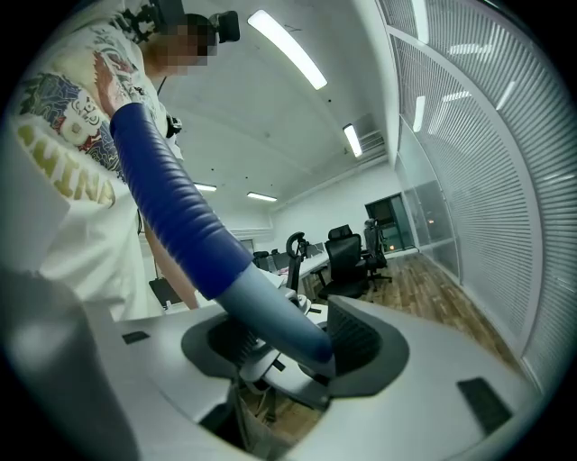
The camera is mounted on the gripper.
The spot at pixel (x=407, y=224) lies at roughly 11.3 feet from the camera.
Straight-line distance, the spot at pixel (x=258, y=122) to the spot at pixel (x=407, y=224): 15.9 feet.
The picture puts the spot at pixel (x=312, y=239) at a depth of 16.2 feet.
Comparing the spot at pixel (x=382, y=162) and the spot at pixel (x=317, y=174), the smaller distance from the camera belongs to the spot at pixel (x=382, y=162).
Looking at the spot at pixel (x=380, y=156) and the spot at pixel (x=385, y=133), what sits nearer the lens is the spot at pixel (x=385, y=133).
Measured point to point, the spot at pixel (x=317, y=174) and the spot at pixel (x=385, y=133) are 8.4 feet apart.
distance from the spot at pixel (x=380, y=156) to the spot at pixel (x=382, y=162) is roughly 1.0 feet
The depth of the spot at pixel (x=258, y=122) is 7.7 feet.
